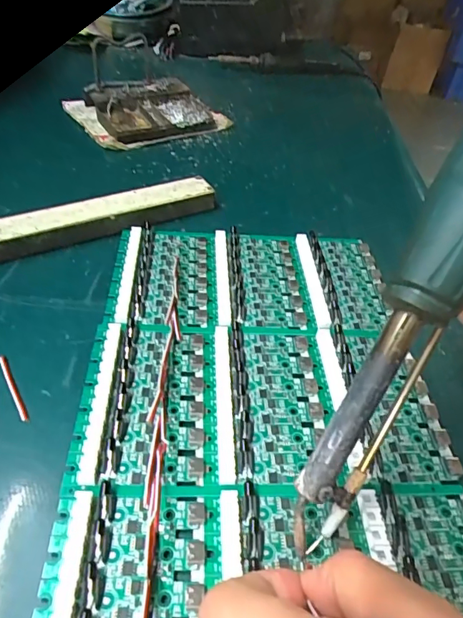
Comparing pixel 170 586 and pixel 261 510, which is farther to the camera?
pixel 261 510

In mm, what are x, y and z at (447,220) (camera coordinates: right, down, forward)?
(81, -33, 170)

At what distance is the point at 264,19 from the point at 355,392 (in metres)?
0.581

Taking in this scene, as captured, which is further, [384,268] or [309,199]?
[309,199]

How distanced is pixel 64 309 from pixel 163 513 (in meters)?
0.147

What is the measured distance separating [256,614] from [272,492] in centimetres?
8.8

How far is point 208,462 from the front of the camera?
219 millimetres

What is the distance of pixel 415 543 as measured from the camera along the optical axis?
0.655 feet

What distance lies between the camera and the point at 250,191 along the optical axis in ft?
1.356

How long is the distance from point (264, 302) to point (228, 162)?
0.651ft

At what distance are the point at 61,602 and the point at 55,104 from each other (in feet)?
1.559

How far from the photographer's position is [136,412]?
0.769 ft

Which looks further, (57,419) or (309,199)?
(309,199)

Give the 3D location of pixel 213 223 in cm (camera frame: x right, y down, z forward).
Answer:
(-1.5, -6.9, 36.7)

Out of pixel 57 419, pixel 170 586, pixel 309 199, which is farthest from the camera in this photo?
pixel 309 199

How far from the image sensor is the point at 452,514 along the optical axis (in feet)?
0.690

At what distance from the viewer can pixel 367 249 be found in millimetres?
353

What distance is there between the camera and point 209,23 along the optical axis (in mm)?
619

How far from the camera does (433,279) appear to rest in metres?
0.168

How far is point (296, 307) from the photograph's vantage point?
301mm

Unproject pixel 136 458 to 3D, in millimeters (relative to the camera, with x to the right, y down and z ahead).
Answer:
(-45, 71, 217)

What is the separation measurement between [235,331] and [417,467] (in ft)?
0.401

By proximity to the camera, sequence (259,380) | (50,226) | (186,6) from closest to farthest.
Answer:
(259,380)
(50,226)
(186,6)
